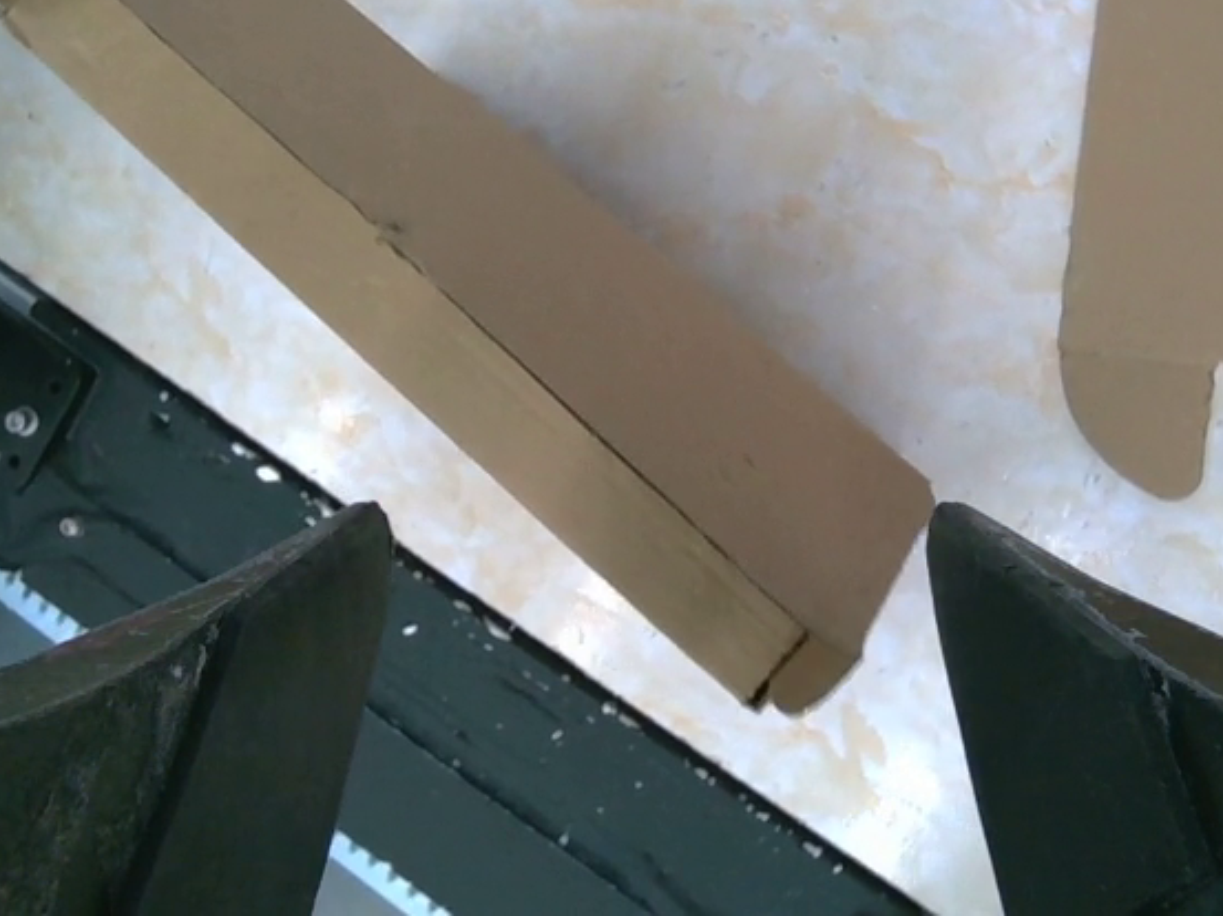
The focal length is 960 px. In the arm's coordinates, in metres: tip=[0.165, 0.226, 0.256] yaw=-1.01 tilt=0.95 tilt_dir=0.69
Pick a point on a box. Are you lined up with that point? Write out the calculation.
Box: pixel (706, 479)
Where the gripper would land, going straight down: (674, 518)
Offset right in the image ≈ 0.005 m
Offset up in the image ≈ 0.006 m
Image right, in the arm's axes = (cos(yaw), sin(yaw)) = (cos(-1.01), sin(-1.01)) = (0.532, -0.847)
Image up, in the arm's axes = (-sin(yaw), cos(yaw)) = (0.847, 0.532)
Move = offset right * image right + offset up * image up = 0.005 * (0.532, -0.847) + 0.006 * (0.847, 0.532) = (0.008, -0.001) m
Target = tip + move = (0.165, 0.226) + (0.008, -0.001) = (0.173, 0.225) m
Distance to move = sqrt(0.008^2 + (-0.001)^2) = 0.008 m
Lined up (within 0.02 m)? 0.008 < 0.02, so yes
